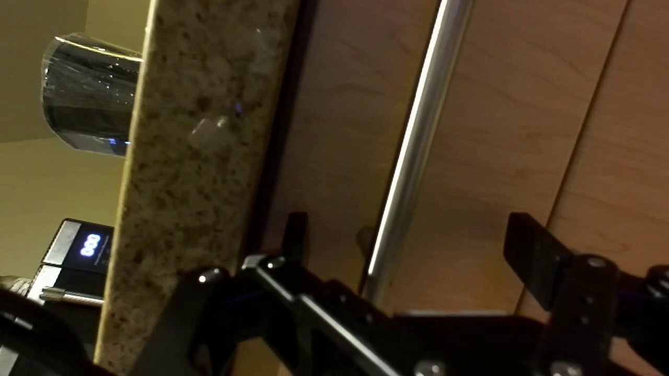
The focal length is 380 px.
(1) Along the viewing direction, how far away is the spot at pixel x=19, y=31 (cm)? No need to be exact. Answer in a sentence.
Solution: The estimated depth of the spot at pixel x=19, y=31 from the camera is 311 cm.
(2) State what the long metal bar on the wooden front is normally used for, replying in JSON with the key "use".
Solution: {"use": "pulling a drawer or door open and shut"}
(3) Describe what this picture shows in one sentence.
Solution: A sideways view of a kitchen shows black gripper fingers near a wooden front with a long metal handle, beside a speckled stone counter holding a clear container and a device with a lit display.
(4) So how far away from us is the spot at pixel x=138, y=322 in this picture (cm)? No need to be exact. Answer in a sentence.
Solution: The spot at pixel x=138, y=322 is at a depth of 13 cm.
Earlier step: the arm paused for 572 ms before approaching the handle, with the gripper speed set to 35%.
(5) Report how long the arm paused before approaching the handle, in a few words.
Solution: 572 ms
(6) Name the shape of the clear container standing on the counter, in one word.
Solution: Cylindrical
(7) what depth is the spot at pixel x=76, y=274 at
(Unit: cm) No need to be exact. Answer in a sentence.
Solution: In camera coordinates, the spot at pixel x=76, y=274 has a depth of 59 cm.
